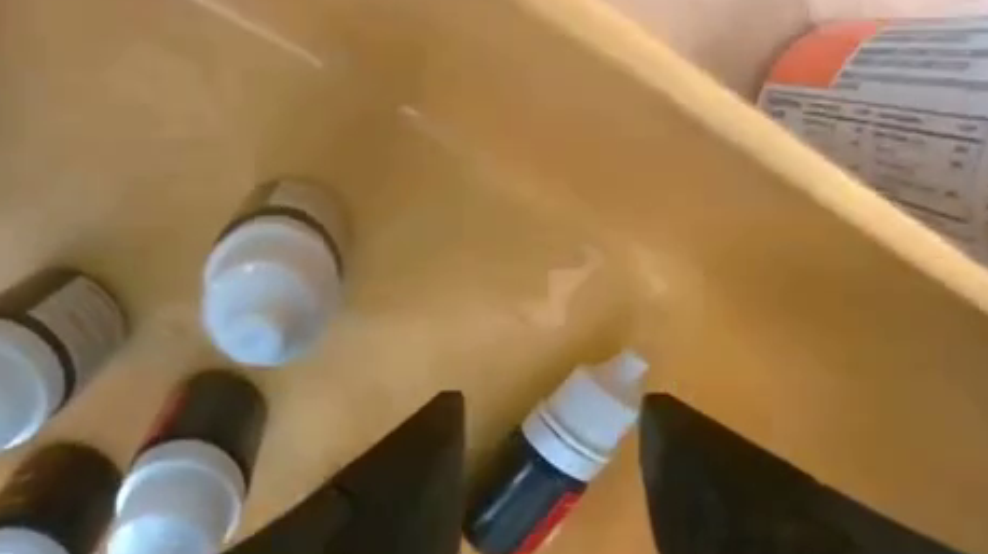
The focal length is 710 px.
1. Picture a shutter sliding down over the image from the top. Which gets covered first: the white-capped bottle at (272, 272) or the little bottle at (182, 494)?
The white-capped bottle
2. If the goal is to get the little bottle at (182, 494) farther from the photo's vertical midline, should I tap its left or right side?
Right
3. If a waterline drawn on the image rose steadily from its bottom edge, which of the white-capped bottle at (272, 272) or the white cap at (574, 427) would it reach last?
The white-capped bottle
4. Suppose a robot must pull the white-capped bottle at (272, 272), not push it, so it ends up further off-centre in the image. Which side of the white-capped bottle at (272, 272) should the gripper hold, right or left?
Left
5. To set a block down between the white-capped bottle at (272, 272) and the white cap at (574, 427) in the image, which side of the white-capped bottle at (272, 272) should it go on, right or left?
Right
6. If you push the little bottle at (182, 494) toward the centre of the photo, on which side of it are you, left or right?
Left
